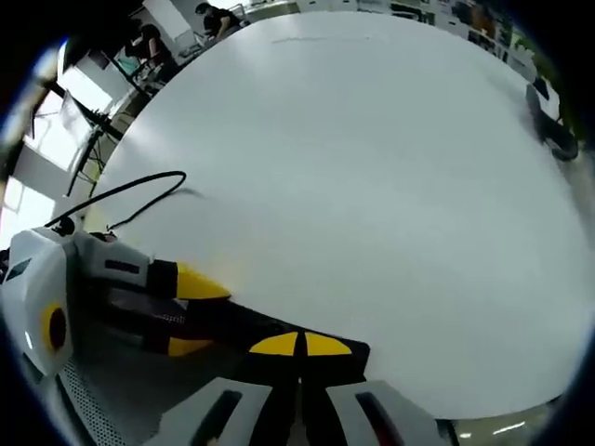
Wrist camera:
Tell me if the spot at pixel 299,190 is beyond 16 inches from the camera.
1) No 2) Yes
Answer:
1)
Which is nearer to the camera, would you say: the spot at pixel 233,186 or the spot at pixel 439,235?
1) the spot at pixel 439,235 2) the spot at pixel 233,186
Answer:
1)
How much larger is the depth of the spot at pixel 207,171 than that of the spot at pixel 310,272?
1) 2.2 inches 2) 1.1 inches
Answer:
1)
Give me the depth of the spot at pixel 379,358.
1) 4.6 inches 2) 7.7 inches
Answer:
1)
